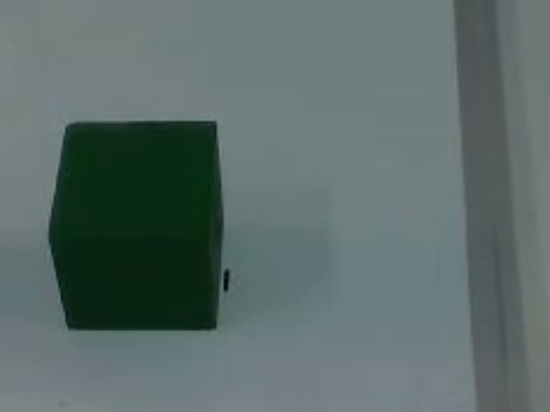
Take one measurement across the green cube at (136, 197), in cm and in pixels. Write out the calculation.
Physical size ≈ 6.7 cm
Edges: (136, 122), (136, 329)
Size in pixels = 329 - 122 = 207 px
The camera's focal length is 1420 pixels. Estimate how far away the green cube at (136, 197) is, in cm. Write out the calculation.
Distance = focal length × physical size / size in pixels = 1420 × 6.7 / 207 = 46.0 cm
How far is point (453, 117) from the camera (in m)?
0.516
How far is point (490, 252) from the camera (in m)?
0.476
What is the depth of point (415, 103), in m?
0.522
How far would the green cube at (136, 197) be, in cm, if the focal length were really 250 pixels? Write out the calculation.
Distance = focal length × physical size / size in pixels = 250 × 6.7 / 207 = 8.1 cm
